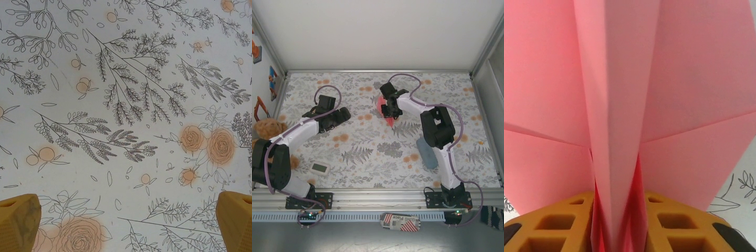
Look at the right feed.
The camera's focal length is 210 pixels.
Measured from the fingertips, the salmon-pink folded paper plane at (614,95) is 5.3 centimeters away.
